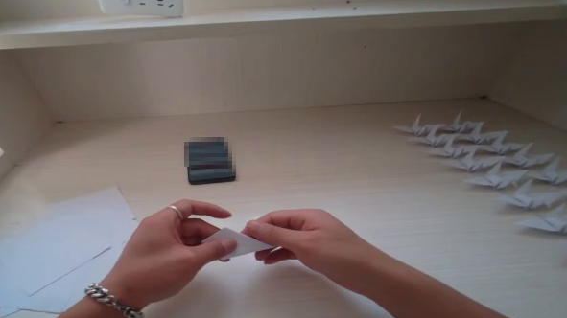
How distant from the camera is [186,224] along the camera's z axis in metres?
0.26

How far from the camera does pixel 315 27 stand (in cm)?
63.7

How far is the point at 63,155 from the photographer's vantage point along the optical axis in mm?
486

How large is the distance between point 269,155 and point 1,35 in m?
0.45

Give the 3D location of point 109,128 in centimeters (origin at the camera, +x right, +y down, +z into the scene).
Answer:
(-36.9, -8.6, 60.0)

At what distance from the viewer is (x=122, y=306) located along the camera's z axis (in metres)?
0.18

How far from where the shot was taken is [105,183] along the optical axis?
16.51 inches

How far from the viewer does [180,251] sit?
0.21 meters

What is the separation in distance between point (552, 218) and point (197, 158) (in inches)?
18.20

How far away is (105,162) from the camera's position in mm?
478

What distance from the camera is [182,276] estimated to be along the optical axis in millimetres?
202

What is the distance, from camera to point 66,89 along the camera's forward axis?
582mm

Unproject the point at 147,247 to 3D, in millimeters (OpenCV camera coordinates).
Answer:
(-105, 91, 208)

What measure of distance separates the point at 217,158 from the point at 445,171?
34.6 cm

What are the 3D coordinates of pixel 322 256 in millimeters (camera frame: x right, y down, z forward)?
(29, 102, 232)

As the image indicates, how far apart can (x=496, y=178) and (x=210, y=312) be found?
0.44 meters
